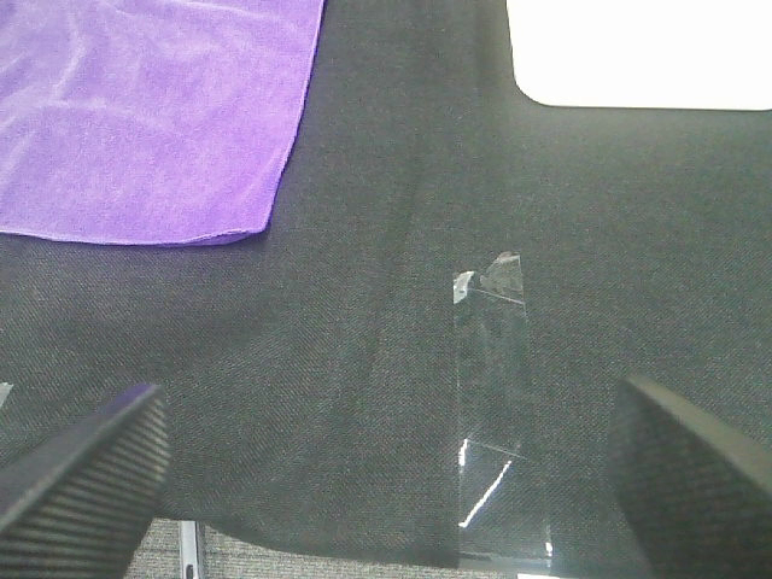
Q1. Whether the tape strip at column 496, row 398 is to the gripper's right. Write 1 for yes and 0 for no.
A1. 1

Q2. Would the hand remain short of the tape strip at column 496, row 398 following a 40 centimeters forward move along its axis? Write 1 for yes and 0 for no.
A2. 0

